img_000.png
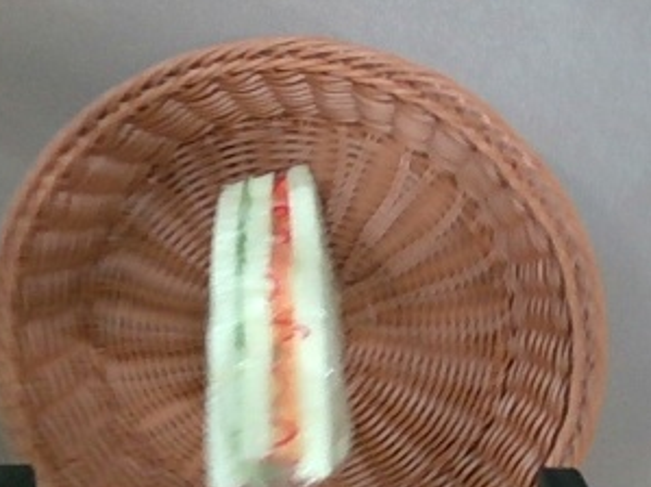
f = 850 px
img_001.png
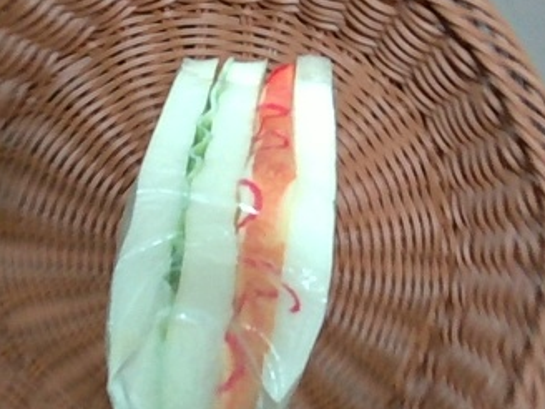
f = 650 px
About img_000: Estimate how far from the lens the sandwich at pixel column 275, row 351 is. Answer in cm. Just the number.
35.3

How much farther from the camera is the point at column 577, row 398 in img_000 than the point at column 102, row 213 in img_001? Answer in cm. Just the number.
9.5

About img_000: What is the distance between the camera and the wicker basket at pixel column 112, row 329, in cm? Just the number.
44.9

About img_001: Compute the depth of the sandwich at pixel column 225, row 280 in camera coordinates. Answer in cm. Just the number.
13.8

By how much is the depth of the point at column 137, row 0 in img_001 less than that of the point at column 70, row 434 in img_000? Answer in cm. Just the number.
16.4

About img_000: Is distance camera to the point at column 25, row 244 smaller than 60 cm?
yes

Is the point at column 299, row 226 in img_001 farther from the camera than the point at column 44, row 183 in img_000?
no

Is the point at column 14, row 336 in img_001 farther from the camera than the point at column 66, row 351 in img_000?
no

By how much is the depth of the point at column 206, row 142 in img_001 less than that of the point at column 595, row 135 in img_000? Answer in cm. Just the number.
26.1

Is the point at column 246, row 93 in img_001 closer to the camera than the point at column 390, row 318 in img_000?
yes

